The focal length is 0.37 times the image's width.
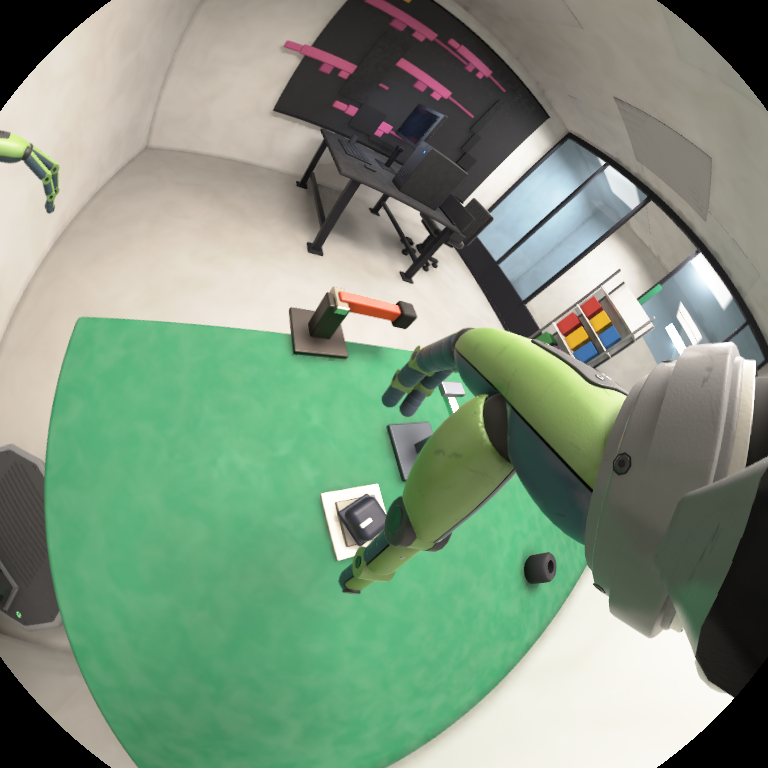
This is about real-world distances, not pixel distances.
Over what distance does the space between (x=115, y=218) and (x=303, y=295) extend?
1.639 m

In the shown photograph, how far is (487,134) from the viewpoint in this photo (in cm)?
251.2

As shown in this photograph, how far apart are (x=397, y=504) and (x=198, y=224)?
2332mm

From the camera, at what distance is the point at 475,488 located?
0.257ft

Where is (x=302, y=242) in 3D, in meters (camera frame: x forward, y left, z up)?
(2.091, 0.677, 1.175)

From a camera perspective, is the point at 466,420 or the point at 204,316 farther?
the point at 204,316

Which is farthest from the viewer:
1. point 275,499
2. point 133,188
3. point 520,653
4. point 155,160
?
point 155,160

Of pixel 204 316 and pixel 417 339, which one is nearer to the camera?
pixel 204 316

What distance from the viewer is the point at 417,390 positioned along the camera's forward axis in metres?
0.219

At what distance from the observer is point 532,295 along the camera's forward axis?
329.6 centimetres

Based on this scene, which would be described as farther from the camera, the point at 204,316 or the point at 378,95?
the point at 378,95

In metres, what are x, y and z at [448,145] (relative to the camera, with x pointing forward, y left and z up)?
(2.651, -0.821, 3.035)

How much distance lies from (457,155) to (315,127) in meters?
1.843

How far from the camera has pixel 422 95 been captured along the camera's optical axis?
1.977 m

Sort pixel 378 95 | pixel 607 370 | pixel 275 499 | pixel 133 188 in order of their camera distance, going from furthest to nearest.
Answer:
pixel 607 370, pixel 378 95, pixel 133 188, pixel 275 499

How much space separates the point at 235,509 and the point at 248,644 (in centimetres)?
18.8

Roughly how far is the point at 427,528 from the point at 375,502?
0.320m

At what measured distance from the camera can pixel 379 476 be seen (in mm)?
465

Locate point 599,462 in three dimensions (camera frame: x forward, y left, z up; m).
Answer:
(0.044, -0.043, -0.016)

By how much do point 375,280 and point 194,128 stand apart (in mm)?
2795

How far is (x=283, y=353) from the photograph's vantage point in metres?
0.476

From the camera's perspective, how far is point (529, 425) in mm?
62

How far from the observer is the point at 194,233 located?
4.887 feet
